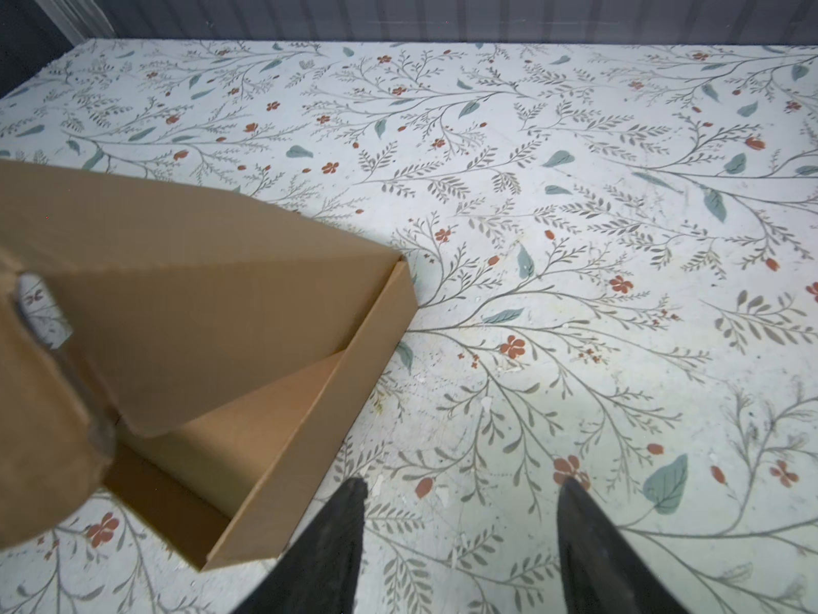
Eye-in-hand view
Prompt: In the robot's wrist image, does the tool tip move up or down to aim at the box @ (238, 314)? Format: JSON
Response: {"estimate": "up"}

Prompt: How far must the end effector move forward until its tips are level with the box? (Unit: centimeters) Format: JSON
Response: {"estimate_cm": 4.1}

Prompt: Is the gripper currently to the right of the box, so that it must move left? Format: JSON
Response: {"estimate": true}

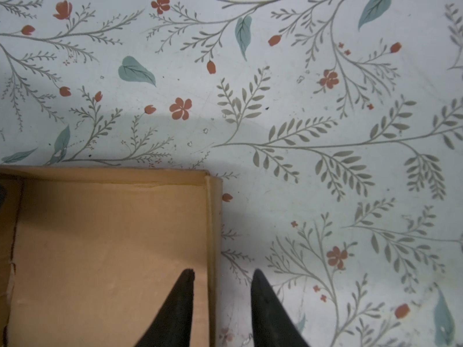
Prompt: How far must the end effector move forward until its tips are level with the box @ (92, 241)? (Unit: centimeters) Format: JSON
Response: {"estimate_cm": 4.0}

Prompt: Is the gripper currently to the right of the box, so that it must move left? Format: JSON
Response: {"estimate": true}

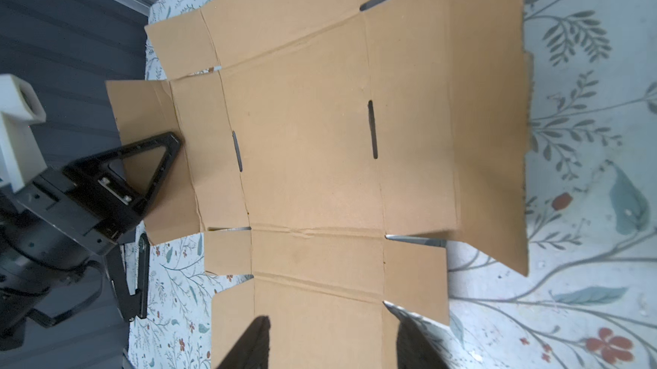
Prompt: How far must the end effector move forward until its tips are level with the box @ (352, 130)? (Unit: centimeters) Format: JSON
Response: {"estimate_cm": 13.6}

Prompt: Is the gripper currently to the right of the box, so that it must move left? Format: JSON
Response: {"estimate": false}

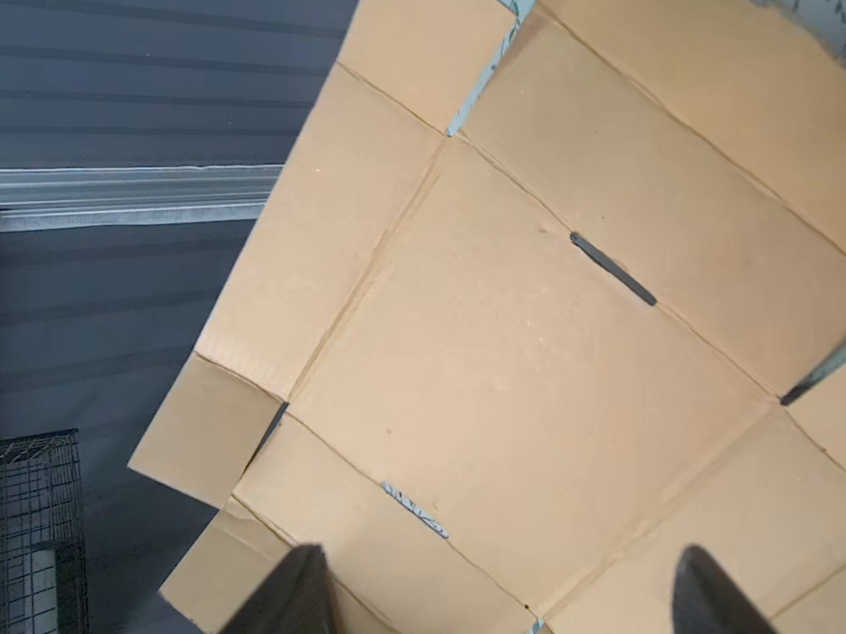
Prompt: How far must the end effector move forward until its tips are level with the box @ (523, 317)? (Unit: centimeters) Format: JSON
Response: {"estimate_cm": 12.3}

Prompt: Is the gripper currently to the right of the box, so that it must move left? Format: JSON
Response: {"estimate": false}

